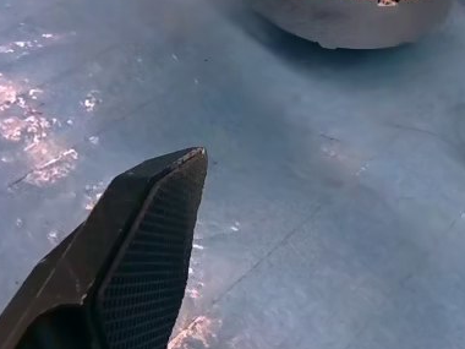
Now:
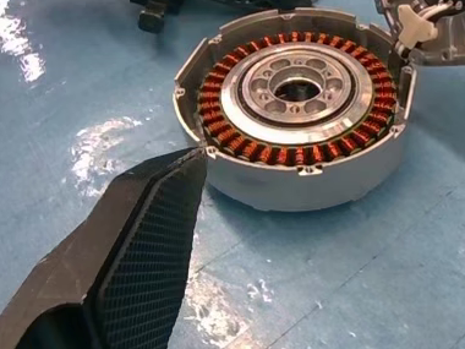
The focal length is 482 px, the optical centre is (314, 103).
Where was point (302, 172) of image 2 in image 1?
moved
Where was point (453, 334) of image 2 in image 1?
[284, 232]
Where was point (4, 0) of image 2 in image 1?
out of view
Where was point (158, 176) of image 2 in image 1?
on the gripper
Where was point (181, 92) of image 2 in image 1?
moved
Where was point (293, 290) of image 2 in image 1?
hidden
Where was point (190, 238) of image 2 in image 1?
on the gripper
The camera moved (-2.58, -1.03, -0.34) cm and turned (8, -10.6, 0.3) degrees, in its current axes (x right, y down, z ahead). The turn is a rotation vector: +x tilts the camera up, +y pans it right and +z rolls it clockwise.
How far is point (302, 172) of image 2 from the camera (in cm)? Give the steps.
In image 1: it moved, so can't triangulate
Depth by eye ≈ 16.3 cm
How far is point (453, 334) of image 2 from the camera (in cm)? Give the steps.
In image 1: (284, 232)
Lens distortion: small
Without the rotation = (284, 232) rotated by (-8, 10.6, -0.3) degrees = (375, 309)
Parallax in x = 375 - 453 = -78 px
Pixels from centre = 375 - 314 = 61 px
Depth = (focal length · move right - pixels from centre · move ahead) / parallax = (482 · (-2.58) - 61 · (-0.34)) / (-78) = (-1243.56 - (-20.74)) / (-78) = -1222.82 / (-78) = 15.7 cm
